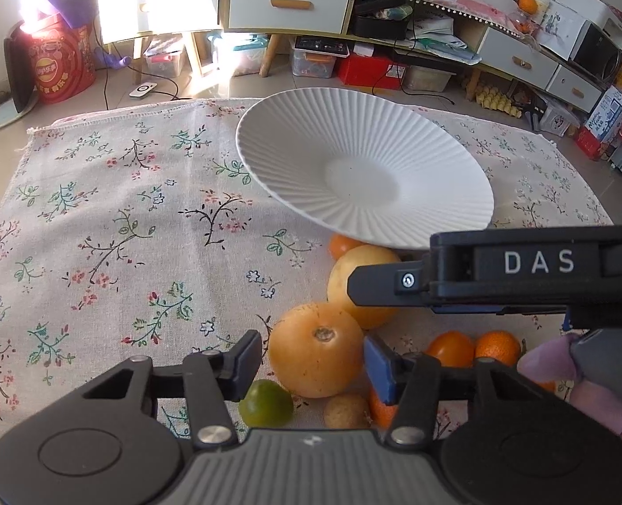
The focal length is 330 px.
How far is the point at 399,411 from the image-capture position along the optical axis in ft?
0.22

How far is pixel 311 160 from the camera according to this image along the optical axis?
0.887ft

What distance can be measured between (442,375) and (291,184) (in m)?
0.16

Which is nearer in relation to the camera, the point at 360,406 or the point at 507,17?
the point at 360,406

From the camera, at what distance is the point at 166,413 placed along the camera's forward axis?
0.500ft

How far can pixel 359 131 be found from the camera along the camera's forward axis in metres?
0.30

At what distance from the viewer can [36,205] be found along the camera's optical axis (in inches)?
8.23

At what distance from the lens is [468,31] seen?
95.8cm

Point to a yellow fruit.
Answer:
(341, 282)

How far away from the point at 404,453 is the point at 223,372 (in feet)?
0.21

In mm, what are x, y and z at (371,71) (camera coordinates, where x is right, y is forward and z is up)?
(216, 1041, 650)

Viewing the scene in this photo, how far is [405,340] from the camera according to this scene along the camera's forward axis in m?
0.20

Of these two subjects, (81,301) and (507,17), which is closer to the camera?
(81,301)

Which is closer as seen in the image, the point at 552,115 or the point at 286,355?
the point at 286,355

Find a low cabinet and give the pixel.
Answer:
(287,3)

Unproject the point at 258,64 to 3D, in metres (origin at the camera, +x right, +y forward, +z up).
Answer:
(-0.181, 1.005, 0.655)

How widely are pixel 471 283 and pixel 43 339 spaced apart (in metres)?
0.24

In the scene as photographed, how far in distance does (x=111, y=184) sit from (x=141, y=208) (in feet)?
0.16

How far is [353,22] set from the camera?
885mm

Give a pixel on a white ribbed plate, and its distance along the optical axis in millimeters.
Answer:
(366,178), 279 millimeters

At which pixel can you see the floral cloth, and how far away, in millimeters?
(115,208), 219 millimeters

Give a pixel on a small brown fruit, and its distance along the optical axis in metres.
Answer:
[347, 411], 0.152 metres
